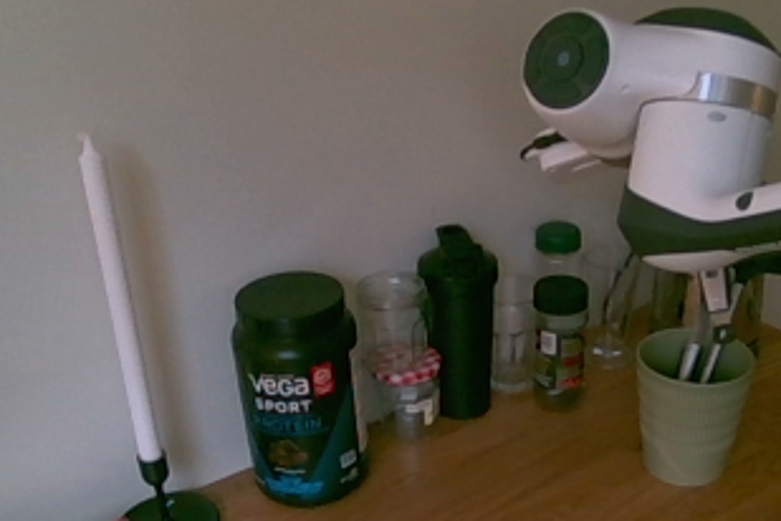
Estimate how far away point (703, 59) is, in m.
0.688
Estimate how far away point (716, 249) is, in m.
0.680
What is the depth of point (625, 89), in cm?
69.4
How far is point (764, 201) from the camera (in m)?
0.632
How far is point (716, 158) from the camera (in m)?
0.692
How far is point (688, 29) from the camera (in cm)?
70.0
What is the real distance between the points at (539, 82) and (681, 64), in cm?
9.8
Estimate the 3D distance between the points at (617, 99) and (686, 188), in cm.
7.8
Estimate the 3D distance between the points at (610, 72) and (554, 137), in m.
0.187
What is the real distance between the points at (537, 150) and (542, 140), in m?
0.018
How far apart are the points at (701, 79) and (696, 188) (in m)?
0.074
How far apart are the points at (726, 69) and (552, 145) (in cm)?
22.5
